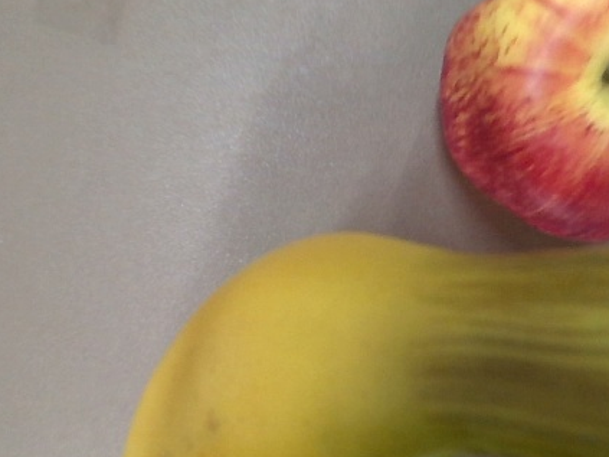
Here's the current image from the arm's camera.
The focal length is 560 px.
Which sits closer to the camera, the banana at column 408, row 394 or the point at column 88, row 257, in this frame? banana at column 408, row 394
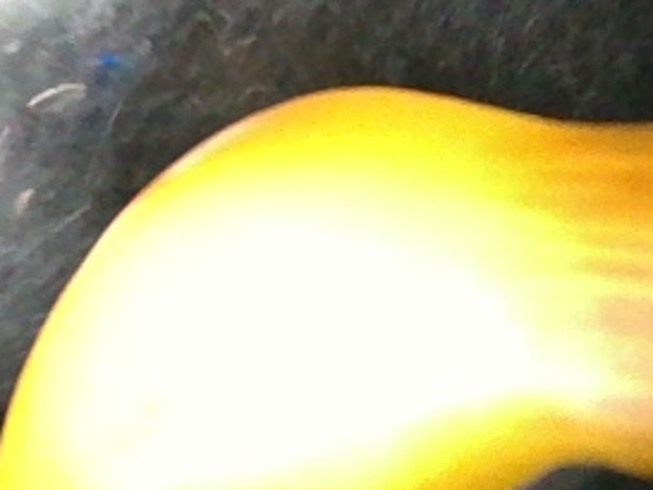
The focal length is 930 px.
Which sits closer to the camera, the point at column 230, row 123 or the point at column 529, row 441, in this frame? point at column 529, row 441
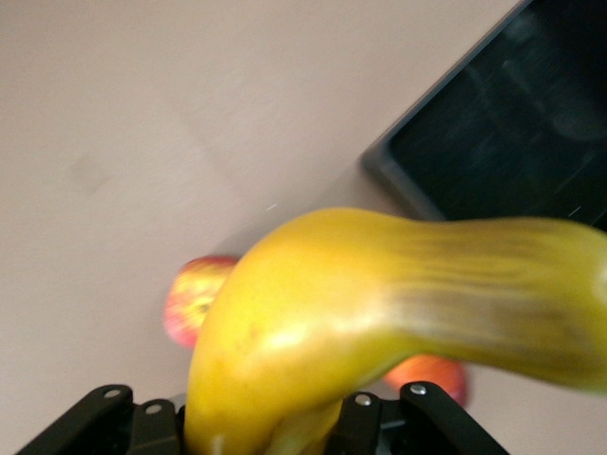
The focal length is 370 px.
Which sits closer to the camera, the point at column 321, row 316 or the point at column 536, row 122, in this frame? point at column 321, row 316
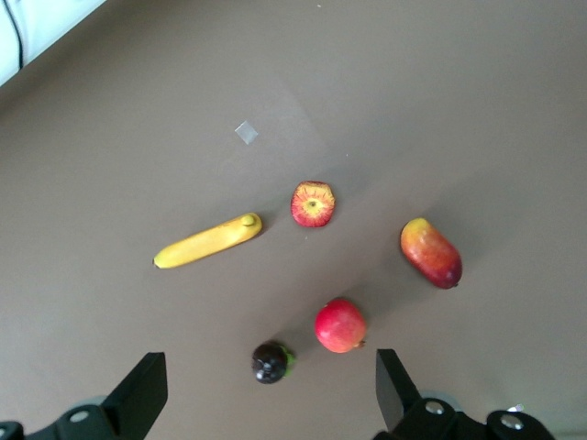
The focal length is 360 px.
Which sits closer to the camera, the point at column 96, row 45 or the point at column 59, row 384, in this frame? point at column 96, row 45
